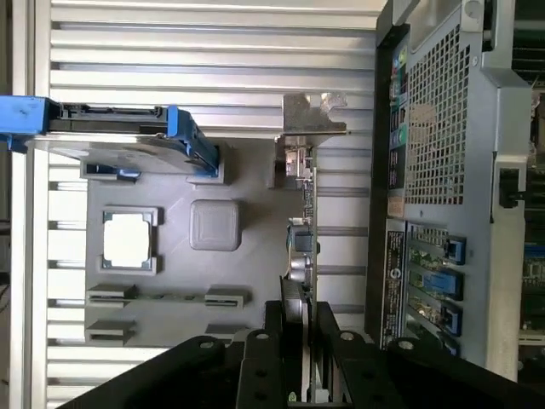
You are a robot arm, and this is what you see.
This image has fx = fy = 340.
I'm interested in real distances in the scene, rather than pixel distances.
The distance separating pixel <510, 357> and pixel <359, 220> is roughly 18 cm.
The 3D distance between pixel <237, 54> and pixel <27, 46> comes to 22 cm.
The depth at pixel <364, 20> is 33 cm.
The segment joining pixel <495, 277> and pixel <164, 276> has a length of 28 cm.
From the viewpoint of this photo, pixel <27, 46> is 34 cm away.
